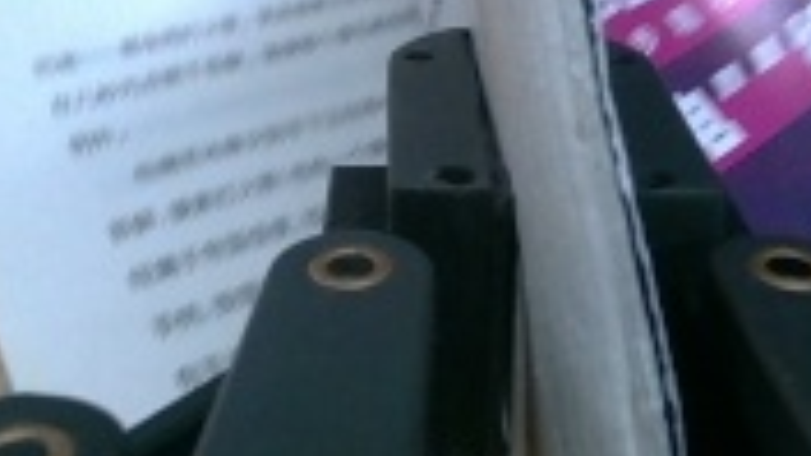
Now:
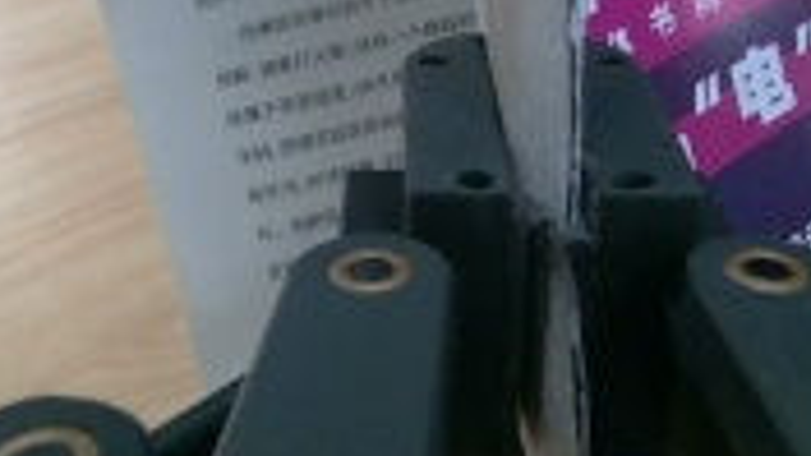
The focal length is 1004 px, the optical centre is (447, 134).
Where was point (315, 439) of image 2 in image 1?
on the gripper
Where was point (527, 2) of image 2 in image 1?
moved
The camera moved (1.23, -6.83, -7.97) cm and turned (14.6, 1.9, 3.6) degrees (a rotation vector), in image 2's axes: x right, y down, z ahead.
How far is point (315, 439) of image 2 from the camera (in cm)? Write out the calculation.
In image 1: it moves with the camera, so can't triangulate
Depth ≈ 5.8 cm
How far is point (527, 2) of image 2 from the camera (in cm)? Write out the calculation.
In image 1: it moved, so can't triangulate
Depth ≈ 9.0 cm
